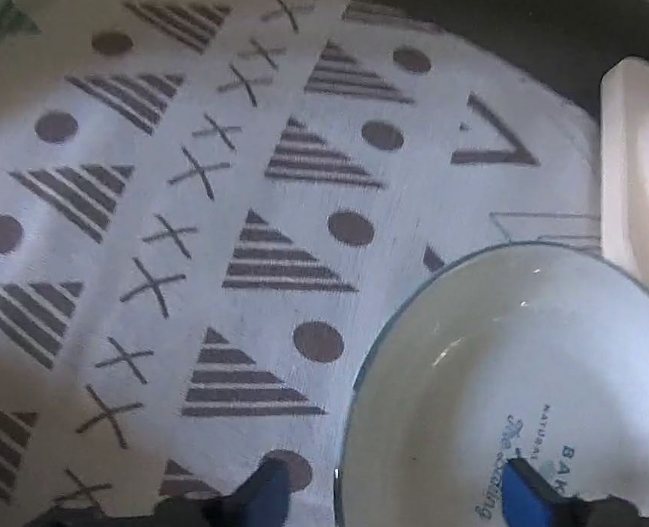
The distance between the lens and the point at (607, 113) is 10 inches.
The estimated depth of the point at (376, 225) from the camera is 9 inches.
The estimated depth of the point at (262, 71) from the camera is 9 inches.
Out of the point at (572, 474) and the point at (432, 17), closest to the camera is the point at (572, 474).
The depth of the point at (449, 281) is 7 inches.
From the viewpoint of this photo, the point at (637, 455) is 8 inches away.
